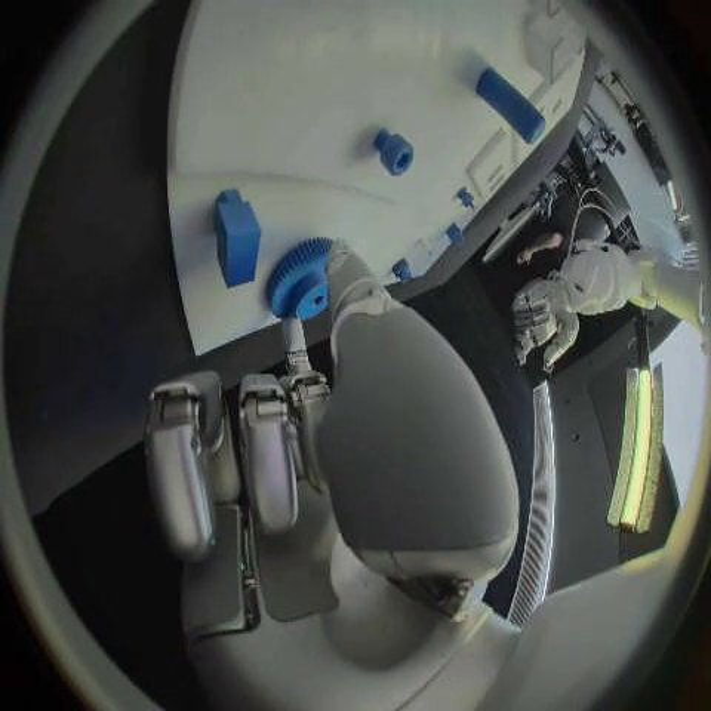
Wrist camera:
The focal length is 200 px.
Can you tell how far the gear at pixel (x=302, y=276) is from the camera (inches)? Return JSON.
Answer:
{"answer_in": 4.6}
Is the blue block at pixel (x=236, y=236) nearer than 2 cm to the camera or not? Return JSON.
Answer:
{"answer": false}
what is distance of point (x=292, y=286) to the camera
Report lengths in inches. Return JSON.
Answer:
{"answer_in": 4.6}
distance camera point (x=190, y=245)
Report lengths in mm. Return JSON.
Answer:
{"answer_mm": 64}
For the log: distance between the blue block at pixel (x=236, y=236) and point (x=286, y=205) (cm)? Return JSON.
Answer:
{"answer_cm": 3.8}
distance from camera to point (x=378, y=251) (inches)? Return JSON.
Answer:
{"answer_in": 7.2}
